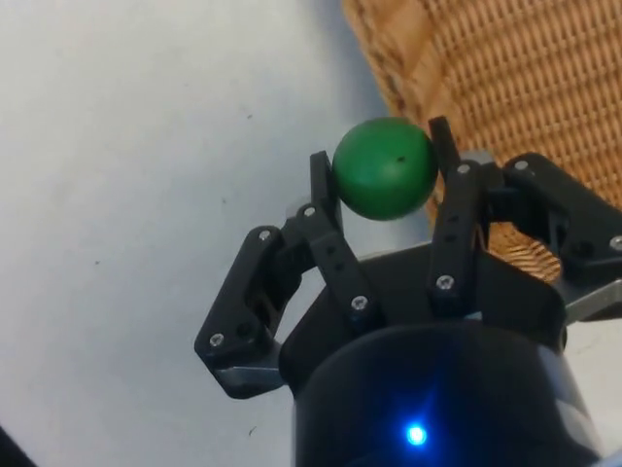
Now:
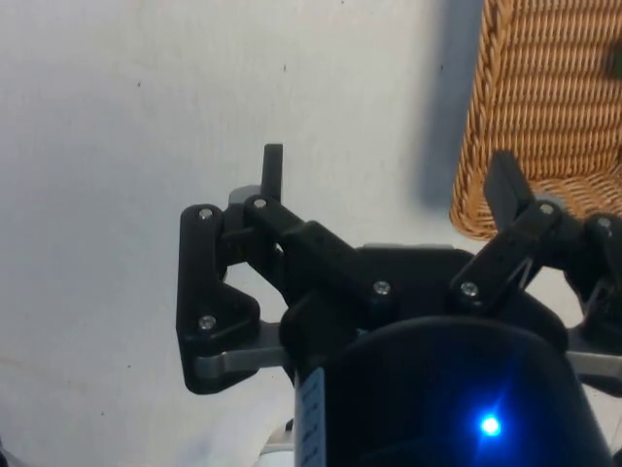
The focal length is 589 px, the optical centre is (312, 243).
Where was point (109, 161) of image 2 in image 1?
[106, 337]
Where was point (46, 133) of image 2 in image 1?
[42, 331]
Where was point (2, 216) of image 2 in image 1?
[46, 407]
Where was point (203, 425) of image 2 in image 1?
out of view
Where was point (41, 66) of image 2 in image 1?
[7, 278]
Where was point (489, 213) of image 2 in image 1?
hidden
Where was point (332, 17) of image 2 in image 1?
[243, 137]
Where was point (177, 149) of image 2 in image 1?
[160, 309]
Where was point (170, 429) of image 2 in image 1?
out of view
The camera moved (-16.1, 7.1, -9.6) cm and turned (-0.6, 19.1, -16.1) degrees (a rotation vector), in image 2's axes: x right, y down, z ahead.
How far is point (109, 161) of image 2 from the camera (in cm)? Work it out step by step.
Match in image 1: (106, 337)
Lens distortion: small
Without the rotation = (106, 337) rotated by (0.6, -19.1, 16.1) degrees = (-174, 245)
Disparity in x = -174 − 109 = -283 px
Pixels from centre = -174 − 312 = -486 px
Depth = (focal length × move right − pixels from centre × move ahead) / disparity = (589 × (-16.1) − (-486) × (-9.6)) / (-283) = (-9482.9 − 4665.6) / (-283) = -14148.5 / (-283) = 50.0 cm
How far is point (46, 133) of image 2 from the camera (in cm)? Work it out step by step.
Match in image 1: (42, 331)
Lens distortion: small
Without the rotation = (42, 331) rotated by (0.6, -19.1, 16.1) degrees = (-267, 216)
Disparity in x = -267 − 46 = -313 px
Pixels from centre = -267 − 312 = -579 px
Depth = (focal length × move right − pixels from centre × move ahead) / disparity = (589 × (-16.1) − (-579) × (-9.6)) / (-313) = (-9482.9 − 5558.4) / (-313) = -15041.3 / (-313) = 48.1 cm
